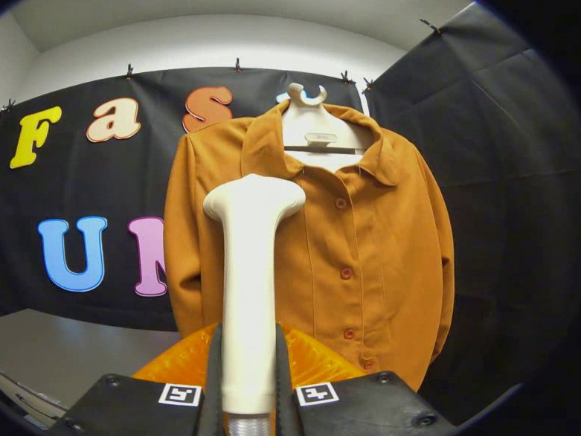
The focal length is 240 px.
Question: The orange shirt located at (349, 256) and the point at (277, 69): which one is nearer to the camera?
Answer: The orange shirt located at (349, 256), by the look of it.

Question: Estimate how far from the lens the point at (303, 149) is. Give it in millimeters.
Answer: Depth: 355 mm.

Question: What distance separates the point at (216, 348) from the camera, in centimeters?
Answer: Approximately 9.9 cm.

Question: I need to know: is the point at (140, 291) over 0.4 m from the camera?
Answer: yes

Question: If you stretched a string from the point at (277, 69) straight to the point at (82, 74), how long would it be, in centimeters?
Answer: Estimated: 104.1 cm.

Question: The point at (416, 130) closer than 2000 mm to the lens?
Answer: yes

